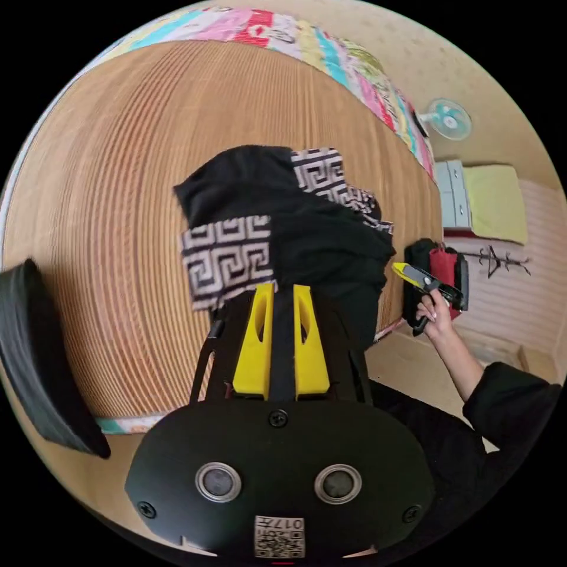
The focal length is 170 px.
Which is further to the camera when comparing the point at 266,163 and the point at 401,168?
the point at 401,168

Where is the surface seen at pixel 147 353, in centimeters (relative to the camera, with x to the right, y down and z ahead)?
(-20.8, 9.7, 18.8)

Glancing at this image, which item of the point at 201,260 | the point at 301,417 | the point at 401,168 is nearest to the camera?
the point at 301,417

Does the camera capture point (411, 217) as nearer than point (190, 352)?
No

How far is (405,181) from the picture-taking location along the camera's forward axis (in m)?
0.492

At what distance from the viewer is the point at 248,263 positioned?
0.231 meters

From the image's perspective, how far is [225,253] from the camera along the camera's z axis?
8.34 inches

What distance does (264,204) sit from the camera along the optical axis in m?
0.226

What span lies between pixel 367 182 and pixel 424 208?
627 mm

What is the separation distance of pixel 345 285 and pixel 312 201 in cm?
19.0

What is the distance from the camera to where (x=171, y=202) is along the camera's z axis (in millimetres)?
174

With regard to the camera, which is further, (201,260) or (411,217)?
(411,217)

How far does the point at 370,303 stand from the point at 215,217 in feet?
1.341

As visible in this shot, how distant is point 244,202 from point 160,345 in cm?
24.3

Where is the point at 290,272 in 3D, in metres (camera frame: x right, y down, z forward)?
(0.007, -0.027, 0.269)

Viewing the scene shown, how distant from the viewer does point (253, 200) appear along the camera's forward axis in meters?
0.217

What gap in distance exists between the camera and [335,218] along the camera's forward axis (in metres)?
0.285

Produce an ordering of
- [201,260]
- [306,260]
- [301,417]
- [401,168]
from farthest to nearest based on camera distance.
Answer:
1. [401,168]
2. [306,260]
3. [201,260]
4. [301,417]

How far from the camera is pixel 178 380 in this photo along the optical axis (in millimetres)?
216

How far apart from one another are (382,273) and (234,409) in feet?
1.464

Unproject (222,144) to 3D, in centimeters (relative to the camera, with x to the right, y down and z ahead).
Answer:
(-9.6, -21.7, 18.3)

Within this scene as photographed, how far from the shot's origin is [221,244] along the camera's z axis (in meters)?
0.207

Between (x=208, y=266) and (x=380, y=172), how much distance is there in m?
0.547
